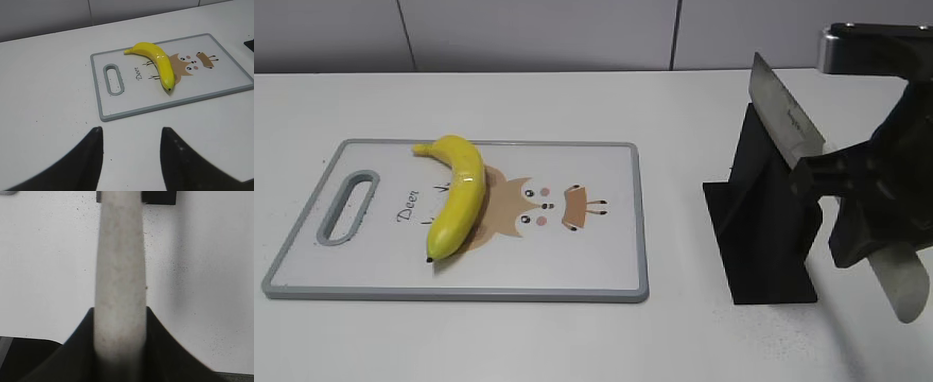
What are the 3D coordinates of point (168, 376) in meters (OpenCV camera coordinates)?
(0.011, 0.024, 0.067)

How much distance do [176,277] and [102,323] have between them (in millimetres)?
194

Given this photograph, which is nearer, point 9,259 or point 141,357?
point 141,357

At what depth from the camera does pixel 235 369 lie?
0.987ft

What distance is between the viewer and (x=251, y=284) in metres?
0.267

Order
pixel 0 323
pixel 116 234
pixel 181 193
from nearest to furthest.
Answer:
1. pixel 116 234
2. pixel 181 193
3. pixel 0 323

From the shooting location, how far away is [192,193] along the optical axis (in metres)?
0.243

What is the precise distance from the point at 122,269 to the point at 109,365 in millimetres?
34

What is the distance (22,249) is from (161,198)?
158 millimetres

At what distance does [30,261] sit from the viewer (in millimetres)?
275

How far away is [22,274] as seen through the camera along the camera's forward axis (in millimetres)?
281

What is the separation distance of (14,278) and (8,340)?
51.1 cm

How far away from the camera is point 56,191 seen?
25.0 cm

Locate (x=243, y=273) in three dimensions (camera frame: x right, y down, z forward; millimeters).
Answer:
(122, -14, 264)

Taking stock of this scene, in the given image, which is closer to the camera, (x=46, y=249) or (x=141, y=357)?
(x=141, y=357)

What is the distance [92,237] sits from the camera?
0.263m

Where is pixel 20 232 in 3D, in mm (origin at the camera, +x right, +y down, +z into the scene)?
(-115, -58, 266)

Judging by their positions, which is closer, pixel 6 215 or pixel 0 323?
pixel 6 215

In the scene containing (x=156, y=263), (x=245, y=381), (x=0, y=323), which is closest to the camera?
(x=156, y=263)

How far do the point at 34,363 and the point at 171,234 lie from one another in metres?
0.464

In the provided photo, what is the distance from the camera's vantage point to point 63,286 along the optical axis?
0.282m

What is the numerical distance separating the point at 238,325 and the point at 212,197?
14.2 centimetres

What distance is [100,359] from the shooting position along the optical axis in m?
0.089
